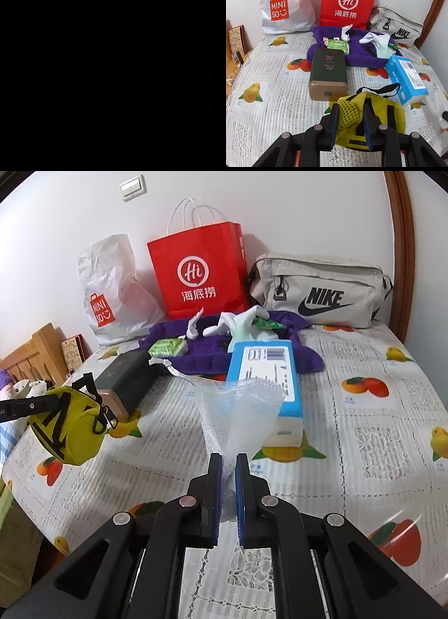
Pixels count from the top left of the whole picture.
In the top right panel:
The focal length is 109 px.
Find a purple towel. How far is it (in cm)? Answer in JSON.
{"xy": [362, 60], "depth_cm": 32.5}
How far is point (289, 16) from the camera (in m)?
0.312
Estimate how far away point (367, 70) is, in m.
0.342
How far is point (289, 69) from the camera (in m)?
0.278
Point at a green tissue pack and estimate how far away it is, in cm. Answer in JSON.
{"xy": [337, 45], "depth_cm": 33.7}
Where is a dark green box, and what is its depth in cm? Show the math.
Position in the image: (328, 71)
Edges: (310, 73), (347, 75)
Apparent span = sqrt((347 - 310)^2 + (75 - 73)^2) = 37 px
Physical span: about 7.6 cm
Distance from the camera = focal length * physical span / apparent span = 109 * 7.6 / 37 = 22.4 cm
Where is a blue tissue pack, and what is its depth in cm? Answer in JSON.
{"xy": [406, 78], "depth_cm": 27.8}
